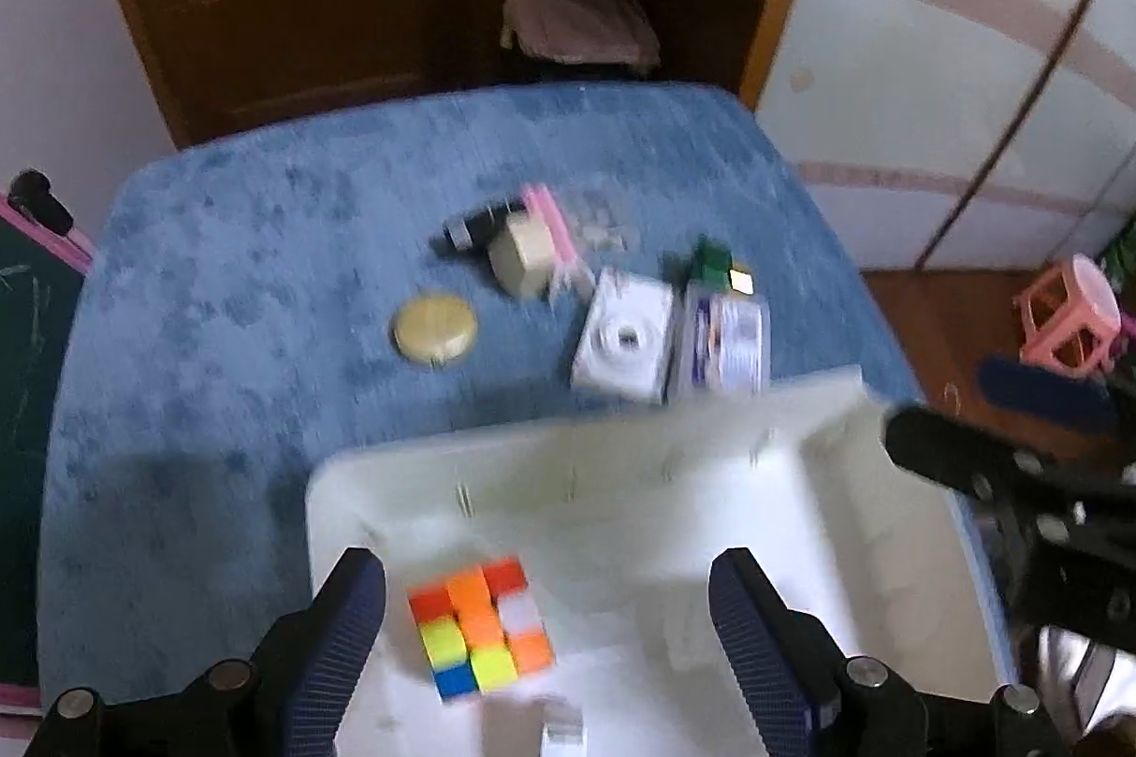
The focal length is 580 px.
[request] Planning a pinch grasp on the gold round compact: how wide is it? (in centimetres) Number only.
[reply] 5.6
[request] The gold round compact and the colourful puzzle cube: which one is nearer to the camera?
[reply] colourful puzzle cube
[request] Can you tell me which is farther away, the white bin or the blue table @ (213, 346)?
[reply] blue table
[request] Quick one: depth of the beige block? (in centimetres) Number only.
[reply] 33.8
